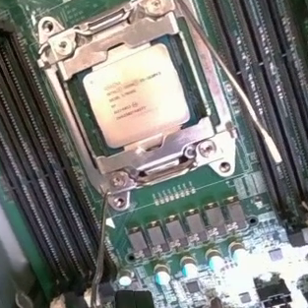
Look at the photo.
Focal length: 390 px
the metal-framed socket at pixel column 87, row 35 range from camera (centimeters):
18.3
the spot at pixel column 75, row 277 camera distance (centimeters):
20.8
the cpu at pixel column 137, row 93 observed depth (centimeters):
18.4
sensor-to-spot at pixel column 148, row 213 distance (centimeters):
20.3
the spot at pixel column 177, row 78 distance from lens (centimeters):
18.3
